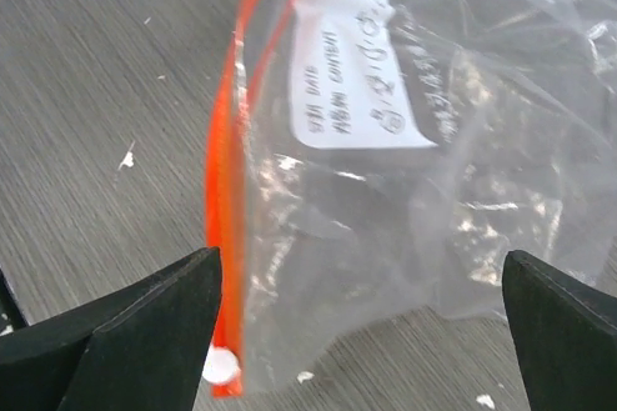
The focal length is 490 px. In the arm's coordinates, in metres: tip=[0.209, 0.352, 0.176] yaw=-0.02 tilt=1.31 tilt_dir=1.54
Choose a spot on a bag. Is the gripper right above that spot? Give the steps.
Bag: pixel (480, 139)
Where the gripper would land: (353, 345)
Error right in the image ≈ 0.086 m
Error up in the image ≈ 0.137 m
Image right, in the arm's axes = (cos(yaw), sin(yaw)) = (cos(-0.02), sin(-0.02)) = (1.000, -0.020)
Image up, in the arm's axes = (-sin(yaw), cos(yaw)) = (0.020, 1.000)
Move = error right · image right + error up · image up = 0.086 · (1.000, -0.020) + 0.137 · (0.020, 1.000) = (0.089, 0.135) m
New position = tip + move = (0.209, 0.352) + (0.089, 0.135) = (0.298, 0.487) m
Length of the move = √(0.089² + 0.135²) = 0.162 m
Lined up (within 0.02 m)? 0.162 ≥ 0.02, so no
